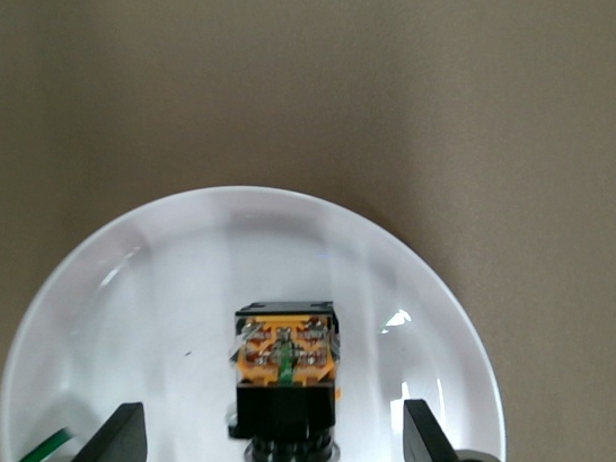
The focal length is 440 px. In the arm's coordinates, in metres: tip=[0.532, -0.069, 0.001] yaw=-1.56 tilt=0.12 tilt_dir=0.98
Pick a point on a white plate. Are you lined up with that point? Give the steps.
White plate: pixel (128, 323)
Spot straight below the gripper: (274, 408)
Error right in the image ≈ -0.060 m
Error up in the image ≈ 0.031 m
Image right, in the arm's axes = (cos(yaw), sin(yaw)) = (cos(-1.56), sin(-1.56)) = (0.011, -1.000)
Image up, in the arm's axes = (-sin(yaw), cos(yaw)) = (1.000, 0.011)
Move = error right × image right + error up × image up = -0.060 × (0.011, -1.000) + 0.031 × (1.000, 0.011) = (0.030, 0.060) m
New position = tip + move = (0.532, -0.069) + (0.030, 0.060) = (0.562, -0.009) m
Length of the move = √(0.030² + 0.060²) = 0.067 m
Lined up (within 0.02 m)? 0.067 ≥ 0.02, so no
